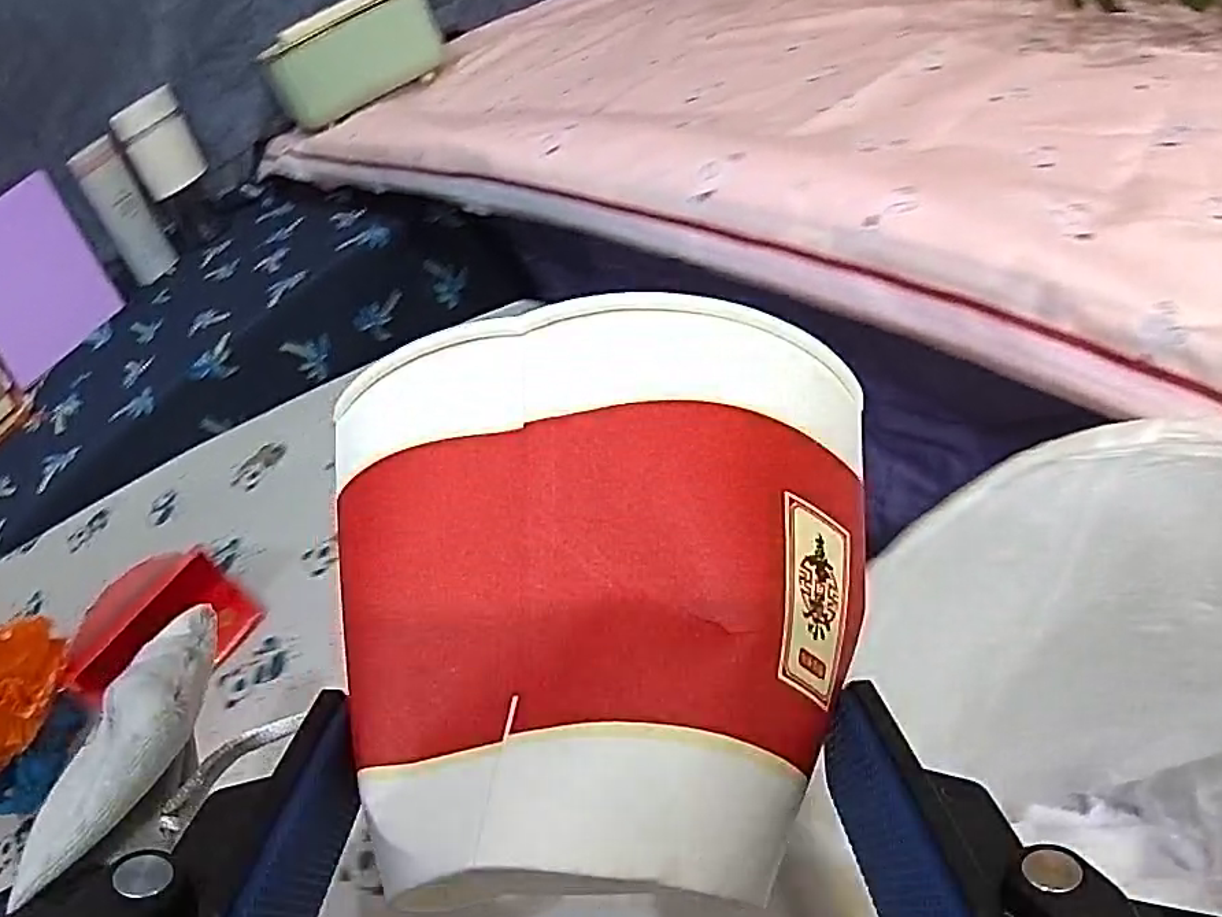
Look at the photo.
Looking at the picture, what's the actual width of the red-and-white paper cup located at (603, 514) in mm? Something like 72 mm.
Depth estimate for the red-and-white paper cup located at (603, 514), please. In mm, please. Somewhere near 107 mm.
